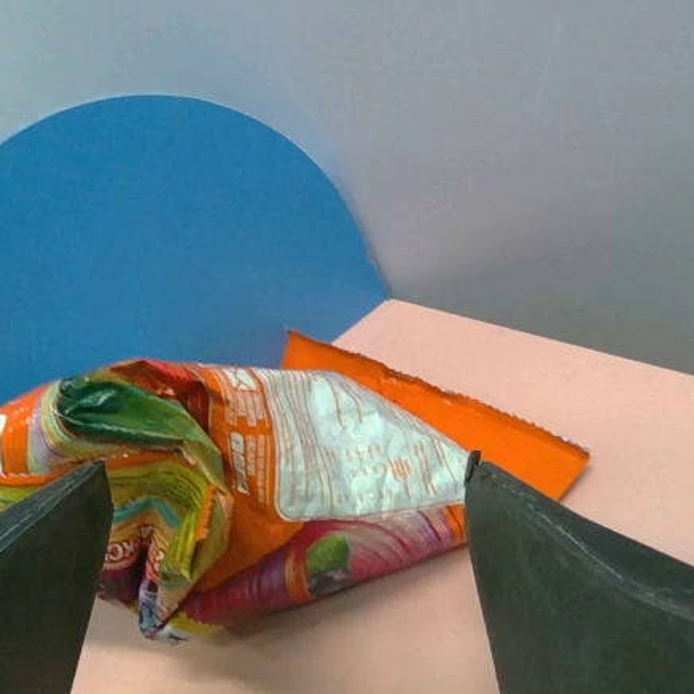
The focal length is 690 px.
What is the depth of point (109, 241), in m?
0.243
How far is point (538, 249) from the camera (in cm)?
27.2
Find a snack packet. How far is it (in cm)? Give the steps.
Location: (285, 473)
Opposite edges: (200, 365), (270, 609)
Size in the image = √((270 − 200)² + (609 − 365)²) = 254 px
Physical size ≈ 6.6 cm
Distance from the camera = focal length × physical size ÷ size in the image = 690 × 6.6 ÷ 254 = 17.9 cm
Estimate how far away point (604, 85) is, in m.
0.225
